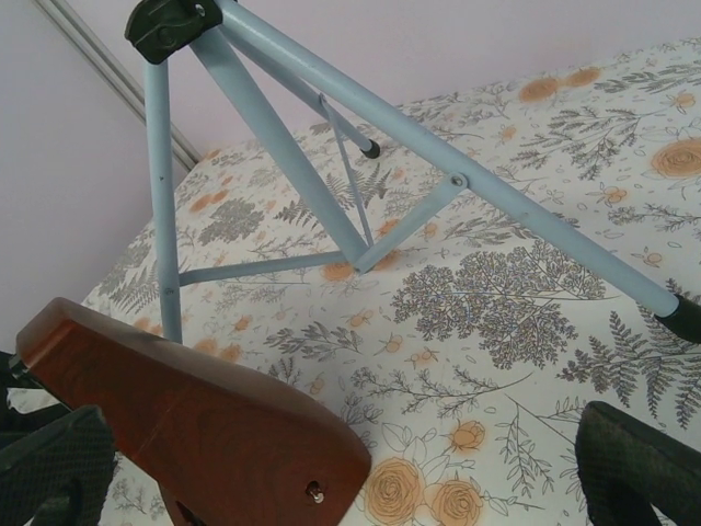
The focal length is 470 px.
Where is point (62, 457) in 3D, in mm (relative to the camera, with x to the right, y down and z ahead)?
(-49, 33, 79)

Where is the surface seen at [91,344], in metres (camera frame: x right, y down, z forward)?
(-0.108, 0.034, 0.191)

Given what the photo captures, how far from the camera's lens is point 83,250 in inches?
29.52

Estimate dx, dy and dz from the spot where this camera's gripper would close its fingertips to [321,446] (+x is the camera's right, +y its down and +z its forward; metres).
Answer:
(-0.016, 0.069, 0.170)

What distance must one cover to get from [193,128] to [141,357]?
72.2cm

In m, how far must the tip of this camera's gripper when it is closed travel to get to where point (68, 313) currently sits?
0.160

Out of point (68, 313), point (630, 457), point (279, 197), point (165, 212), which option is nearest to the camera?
point (630, 457)

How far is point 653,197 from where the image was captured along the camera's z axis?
12.93 inches

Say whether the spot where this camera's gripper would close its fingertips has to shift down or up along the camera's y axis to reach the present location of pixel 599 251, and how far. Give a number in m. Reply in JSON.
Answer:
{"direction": "up", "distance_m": 0.041}

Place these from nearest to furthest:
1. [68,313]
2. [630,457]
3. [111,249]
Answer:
[630,457] → [68,313] → [111,249]

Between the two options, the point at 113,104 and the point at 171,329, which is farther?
the point at 113,104

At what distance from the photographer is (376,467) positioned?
29.8cm

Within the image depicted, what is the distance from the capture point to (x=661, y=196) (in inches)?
12.87

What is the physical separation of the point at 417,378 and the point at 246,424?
0.134 meters

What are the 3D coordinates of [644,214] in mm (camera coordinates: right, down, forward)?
(200, -33, 324)

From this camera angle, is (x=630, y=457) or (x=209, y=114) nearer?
(x=630, y=457)

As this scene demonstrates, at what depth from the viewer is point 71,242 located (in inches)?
28.98

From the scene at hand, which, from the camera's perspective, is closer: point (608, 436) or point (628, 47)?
point (608, 436)

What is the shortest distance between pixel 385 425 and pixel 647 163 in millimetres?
271

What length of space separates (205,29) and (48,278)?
63.7 cm

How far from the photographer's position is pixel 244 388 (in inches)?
9.55

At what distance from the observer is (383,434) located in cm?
31.1

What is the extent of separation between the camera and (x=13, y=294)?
0.674m

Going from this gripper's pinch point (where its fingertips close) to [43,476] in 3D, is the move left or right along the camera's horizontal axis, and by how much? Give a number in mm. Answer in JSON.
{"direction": "left", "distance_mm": 49}

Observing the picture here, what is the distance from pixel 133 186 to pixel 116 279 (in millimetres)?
202

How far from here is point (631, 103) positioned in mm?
401

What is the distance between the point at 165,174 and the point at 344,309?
19.1 cm
